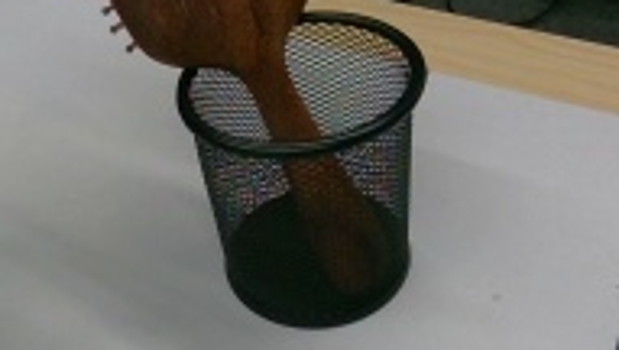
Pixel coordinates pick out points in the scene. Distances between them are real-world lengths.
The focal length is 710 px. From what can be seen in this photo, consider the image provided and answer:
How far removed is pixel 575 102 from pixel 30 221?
1.028 feet

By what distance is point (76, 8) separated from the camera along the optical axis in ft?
1.76

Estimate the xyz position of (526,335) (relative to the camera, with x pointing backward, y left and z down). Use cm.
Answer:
(-28.4, -8.4, 6.3)

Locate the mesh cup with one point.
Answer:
(319, 192)

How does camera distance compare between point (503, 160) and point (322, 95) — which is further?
point (503, 160)

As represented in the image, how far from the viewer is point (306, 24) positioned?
0.958 ft

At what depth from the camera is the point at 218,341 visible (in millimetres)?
290

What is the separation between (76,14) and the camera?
0.53 meters

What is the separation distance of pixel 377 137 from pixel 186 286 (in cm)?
12.7

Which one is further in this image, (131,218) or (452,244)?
(131,218)

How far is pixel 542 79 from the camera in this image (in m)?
0.45

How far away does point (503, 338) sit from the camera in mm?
284

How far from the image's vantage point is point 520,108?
0.39 m

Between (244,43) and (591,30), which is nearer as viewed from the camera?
(244,43)

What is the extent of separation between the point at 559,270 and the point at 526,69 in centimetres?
18.6

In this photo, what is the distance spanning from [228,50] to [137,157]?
14.7 cm

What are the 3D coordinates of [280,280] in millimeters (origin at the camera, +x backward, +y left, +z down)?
(-278, 12, 42)

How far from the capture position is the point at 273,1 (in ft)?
0.89
